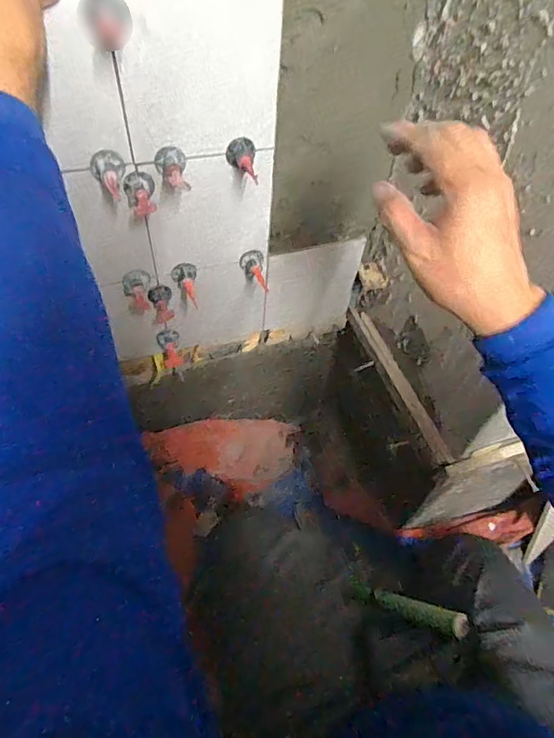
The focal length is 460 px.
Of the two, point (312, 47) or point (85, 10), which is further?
point (312, 47)

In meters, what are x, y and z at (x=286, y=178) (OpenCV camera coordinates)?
(0.011, -0.230, 0.562)

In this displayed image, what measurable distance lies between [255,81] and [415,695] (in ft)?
2.41

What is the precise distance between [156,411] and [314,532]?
1.322 feet

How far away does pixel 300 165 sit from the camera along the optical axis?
0.56 metres

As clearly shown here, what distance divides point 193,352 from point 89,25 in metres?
0.45

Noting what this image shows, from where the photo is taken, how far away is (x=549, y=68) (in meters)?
0.38

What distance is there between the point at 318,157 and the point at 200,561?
715mm

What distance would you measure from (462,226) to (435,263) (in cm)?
2.7

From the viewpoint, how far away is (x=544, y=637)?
618mm

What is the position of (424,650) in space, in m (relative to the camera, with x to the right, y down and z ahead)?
(0.193, 0.368, 0.604)

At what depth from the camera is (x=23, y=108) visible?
0.876 feet

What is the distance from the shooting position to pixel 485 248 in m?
0.30

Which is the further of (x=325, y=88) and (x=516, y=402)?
(x=325, y=88)

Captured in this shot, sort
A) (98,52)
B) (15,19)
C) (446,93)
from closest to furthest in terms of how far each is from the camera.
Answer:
(15,19) < (98,52) < (446,93)

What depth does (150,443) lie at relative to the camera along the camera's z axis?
0.87m

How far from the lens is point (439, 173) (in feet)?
1.00

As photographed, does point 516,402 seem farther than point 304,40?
No

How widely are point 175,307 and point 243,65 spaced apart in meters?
0.32

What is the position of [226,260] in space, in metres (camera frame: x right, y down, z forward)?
(-0.068, -0.145, 0.618)

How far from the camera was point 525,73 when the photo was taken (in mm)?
405

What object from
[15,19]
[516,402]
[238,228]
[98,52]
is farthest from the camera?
[238,228]

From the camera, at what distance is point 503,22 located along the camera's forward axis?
0.41m
